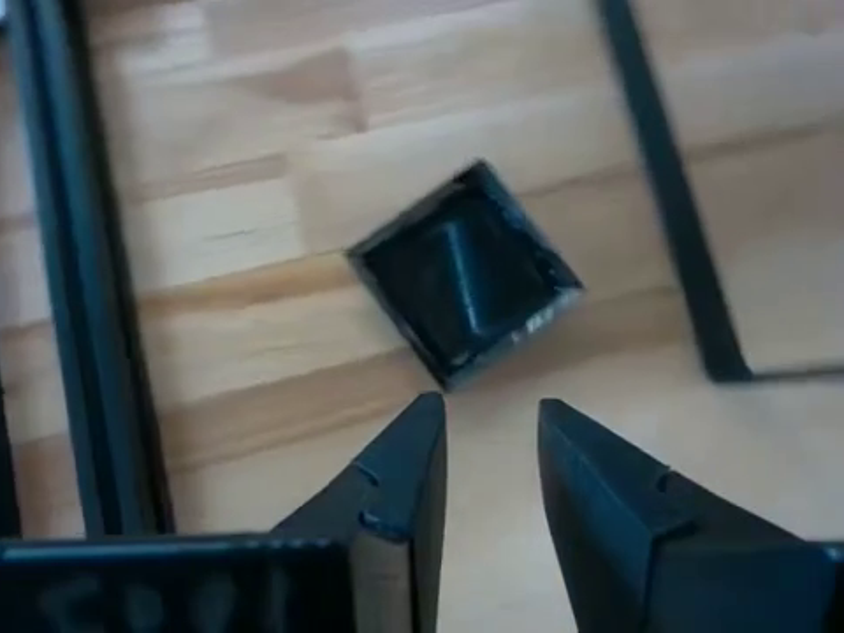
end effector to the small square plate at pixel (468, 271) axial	11.0 cm
